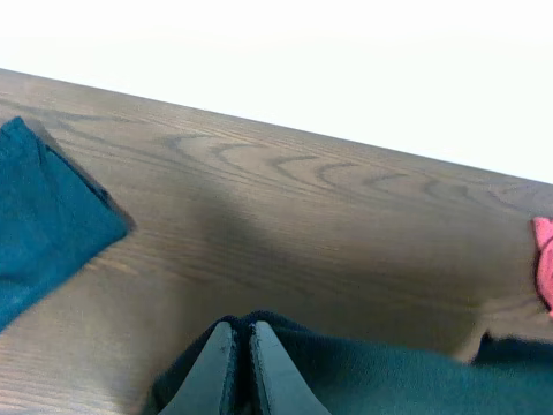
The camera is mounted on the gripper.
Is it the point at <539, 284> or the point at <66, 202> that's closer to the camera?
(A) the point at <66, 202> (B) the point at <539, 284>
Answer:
A
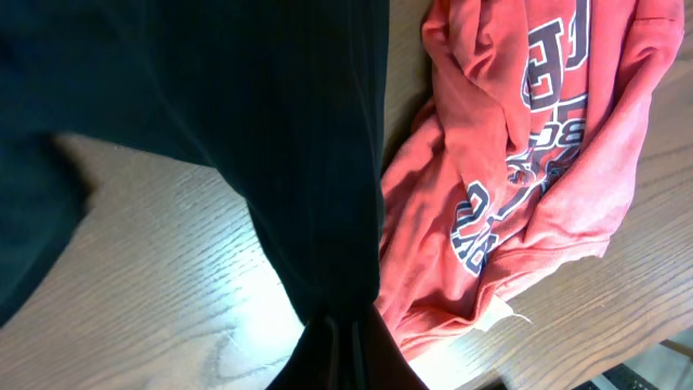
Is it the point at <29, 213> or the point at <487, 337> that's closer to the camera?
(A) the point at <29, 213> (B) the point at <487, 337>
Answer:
A
